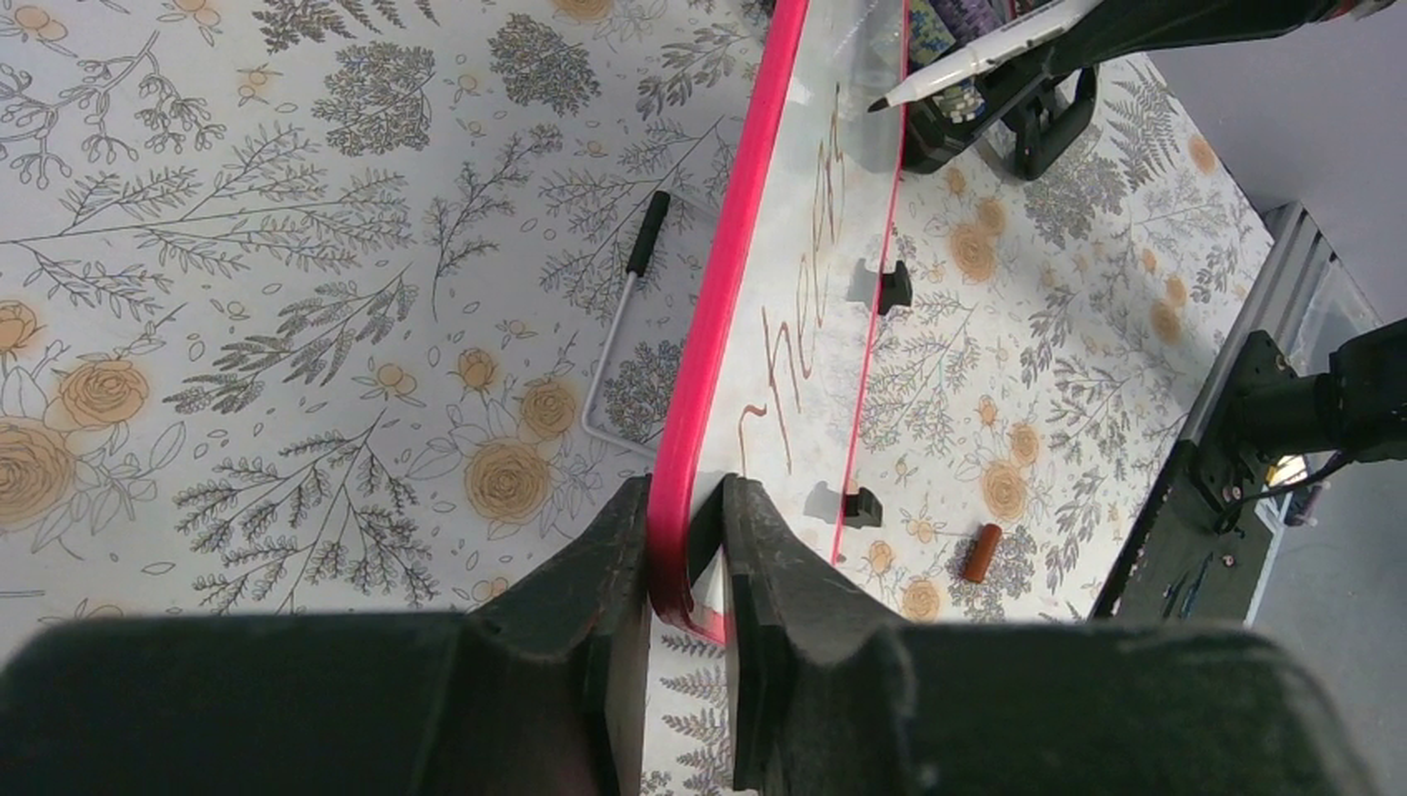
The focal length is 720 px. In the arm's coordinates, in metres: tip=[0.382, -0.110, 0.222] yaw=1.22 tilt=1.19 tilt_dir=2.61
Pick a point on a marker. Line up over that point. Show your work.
Marker: at (984, 53)
Where the gripper would land: (516, 558)
Error right in the image ≈ 0.097 m
Error up in the image ≈ 0.145 m
Image right, in the arm's axes = (cos(yaw), sin(yaw)) = (cos(1.22), sin(1.22)) = (0.344, 0.939)
Image up, in the arm's axes = (-sin(yaw), cos(yaw)) = (-0.939, 0.344)
Move = error right × image right + error up × image up = 0.097 × (0.344, 0.939) + 0.145 × (-0.939, 0.344) = (-0.103, 0.141) m
Goal = tip + move = (0.382, -0.110) + (-0.103, 0.141) = (0.279, 0.031) m
Length of the move = √((-0.103)² + 0.141²) = 0.175 m
Lined up before moving (within 0.02 m)? 0.175 ≥ 0.02, so no
